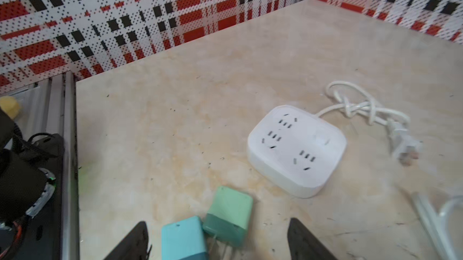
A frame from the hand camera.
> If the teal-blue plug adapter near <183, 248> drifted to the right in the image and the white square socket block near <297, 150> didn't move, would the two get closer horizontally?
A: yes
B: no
A
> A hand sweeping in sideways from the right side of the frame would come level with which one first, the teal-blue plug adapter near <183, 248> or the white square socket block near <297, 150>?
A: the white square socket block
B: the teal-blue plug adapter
A
